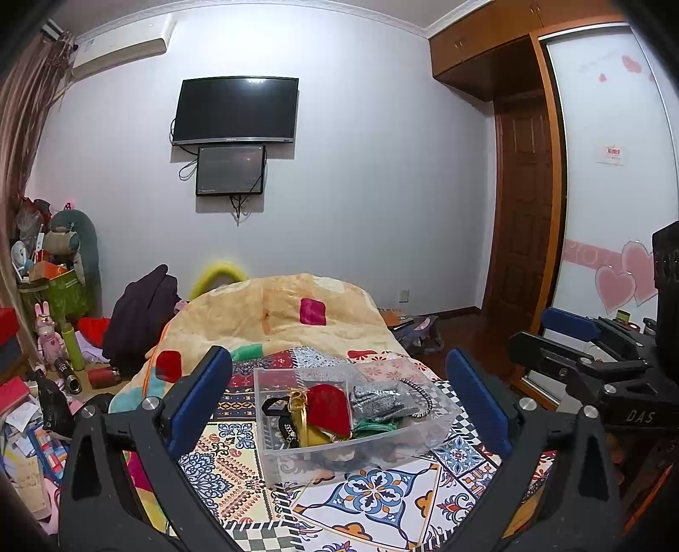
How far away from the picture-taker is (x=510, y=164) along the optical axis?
1.729 metres

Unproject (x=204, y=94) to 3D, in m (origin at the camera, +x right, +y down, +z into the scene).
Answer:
(-0.779, -1.036, 1.090)

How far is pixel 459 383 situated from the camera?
9.3cm

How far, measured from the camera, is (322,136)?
4.807 feet

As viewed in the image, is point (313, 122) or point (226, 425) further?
point (313, 122)

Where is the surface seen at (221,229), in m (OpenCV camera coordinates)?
(-0.700, -0.261, 1.417)

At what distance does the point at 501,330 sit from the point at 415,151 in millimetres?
1645

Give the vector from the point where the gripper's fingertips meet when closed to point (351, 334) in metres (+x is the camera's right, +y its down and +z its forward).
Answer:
(0.035, 0.148, 0.641)

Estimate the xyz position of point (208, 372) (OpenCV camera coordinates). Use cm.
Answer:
(-5.1, 3.8, 8.6)

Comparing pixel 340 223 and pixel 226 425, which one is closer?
pixel 226 425

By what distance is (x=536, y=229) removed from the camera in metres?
1.570

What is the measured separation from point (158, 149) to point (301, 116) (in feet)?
3.001

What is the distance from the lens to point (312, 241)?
1621 mm

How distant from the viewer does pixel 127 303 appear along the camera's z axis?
2.197ft

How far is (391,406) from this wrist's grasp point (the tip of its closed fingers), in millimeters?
210

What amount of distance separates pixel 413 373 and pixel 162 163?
163.3cm

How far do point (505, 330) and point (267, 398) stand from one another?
219.7 cm

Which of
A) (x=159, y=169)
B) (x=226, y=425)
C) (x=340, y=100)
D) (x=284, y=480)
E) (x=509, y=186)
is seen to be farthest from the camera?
(x=509, y=186)

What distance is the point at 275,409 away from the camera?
12.47 inches

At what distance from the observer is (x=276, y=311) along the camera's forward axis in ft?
2.512

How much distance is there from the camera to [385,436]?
24.7 centimetres

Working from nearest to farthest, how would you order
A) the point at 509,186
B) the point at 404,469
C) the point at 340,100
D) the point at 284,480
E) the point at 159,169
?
the point at 284,480
the point at 404,469
the point at 159,169
the point at 340,100
the point at 509,186

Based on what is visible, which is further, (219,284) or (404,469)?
(219,284)

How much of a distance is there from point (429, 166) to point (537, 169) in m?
0.903

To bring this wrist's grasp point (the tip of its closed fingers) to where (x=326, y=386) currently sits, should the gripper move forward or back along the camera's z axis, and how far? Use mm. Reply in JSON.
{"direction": "forward", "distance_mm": 181}

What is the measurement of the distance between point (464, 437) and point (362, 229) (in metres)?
1.496

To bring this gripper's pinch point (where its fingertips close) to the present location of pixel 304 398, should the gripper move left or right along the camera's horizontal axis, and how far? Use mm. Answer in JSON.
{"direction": "left", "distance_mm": 41}
